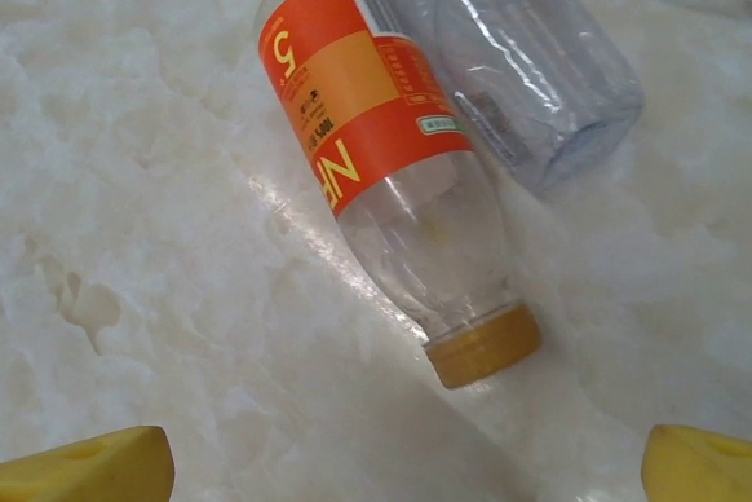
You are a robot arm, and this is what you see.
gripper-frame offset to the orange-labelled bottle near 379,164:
Left: 0.9 cm, up: 2.8 cm and forward: 9.5 cm
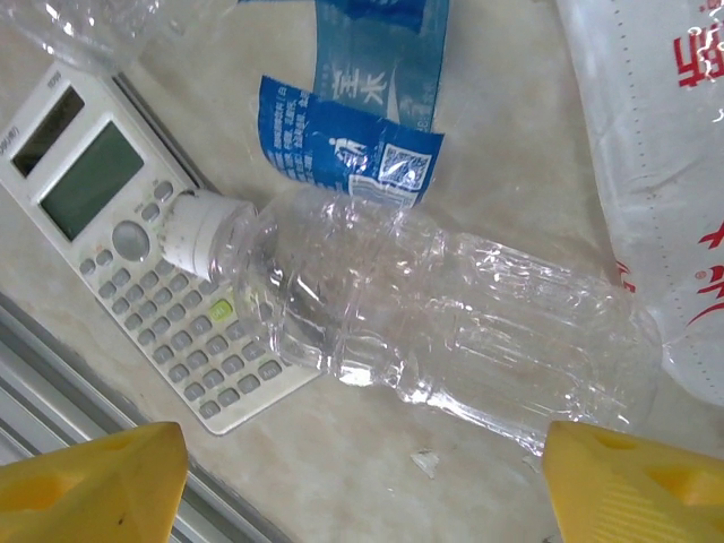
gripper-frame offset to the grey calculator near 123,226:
Left: 10.4 cm, up: 0.8 cm and forward: 11.4 cm
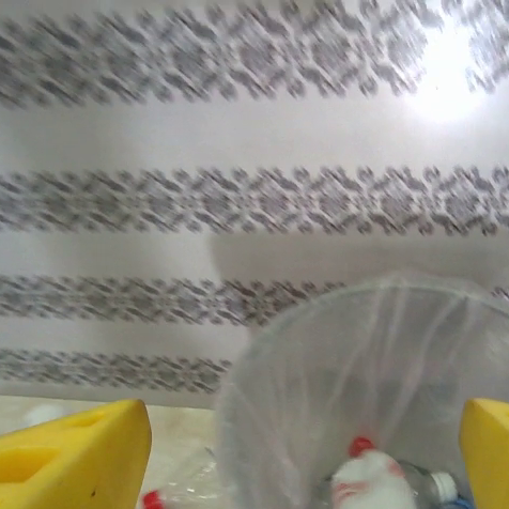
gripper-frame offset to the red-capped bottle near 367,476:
Right: 6.4 cm, down: 29.9 cm and forward: 21.1 cm
